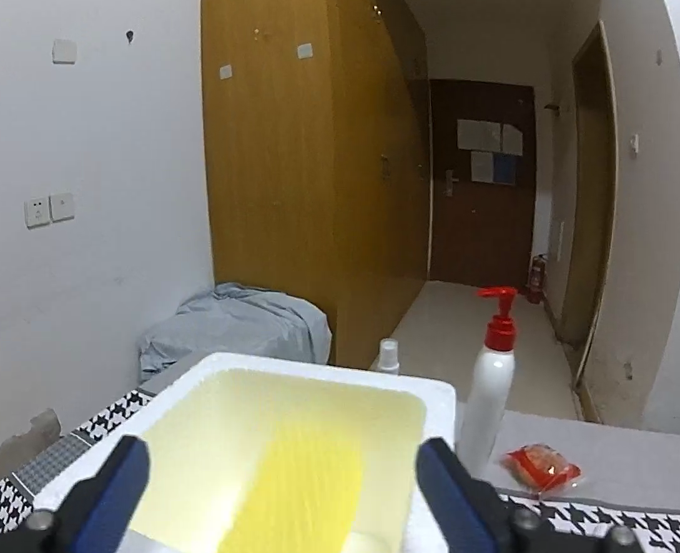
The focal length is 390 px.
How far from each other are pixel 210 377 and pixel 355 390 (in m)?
0.095

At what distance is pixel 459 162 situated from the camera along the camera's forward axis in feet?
11.509

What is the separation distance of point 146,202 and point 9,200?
1.781 ft

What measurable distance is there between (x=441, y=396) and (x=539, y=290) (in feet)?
11.757

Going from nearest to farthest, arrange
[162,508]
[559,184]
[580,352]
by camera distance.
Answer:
[162,508] < [580,352] < [559,184]

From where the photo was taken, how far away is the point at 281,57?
1297 millimetres

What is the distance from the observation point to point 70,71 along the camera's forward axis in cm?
85.9

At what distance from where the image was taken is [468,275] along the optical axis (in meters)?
3.735

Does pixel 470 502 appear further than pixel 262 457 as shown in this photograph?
No

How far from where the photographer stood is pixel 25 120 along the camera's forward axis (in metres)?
0.752

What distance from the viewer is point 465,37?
3130mm

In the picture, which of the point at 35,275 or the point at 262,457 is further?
the point at 35,275

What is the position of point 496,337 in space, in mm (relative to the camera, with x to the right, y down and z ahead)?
(135, 47, 308)

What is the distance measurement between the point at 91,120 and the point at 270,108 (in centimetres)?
66.6

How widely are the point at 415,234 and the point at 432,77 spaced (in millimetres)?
1718

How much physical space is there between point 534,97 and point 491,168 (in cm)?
88.8

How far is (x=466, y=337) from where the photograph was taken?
2.556 m

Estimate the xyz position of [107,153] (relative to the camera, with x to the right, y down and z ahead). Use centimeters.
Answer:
(-74.3, -44.3, 106.0)

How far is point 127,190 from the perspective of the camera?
116.0cm

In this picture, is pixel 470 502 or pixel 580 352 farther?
pixel 580 352

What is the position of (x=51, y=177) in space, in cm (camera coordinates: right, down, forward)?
(-82.7, -33.6, 87.3)

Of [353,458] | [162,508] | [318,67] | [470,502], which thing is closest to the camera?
[470,502]

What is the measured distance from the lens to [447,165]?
356.1 centimetres
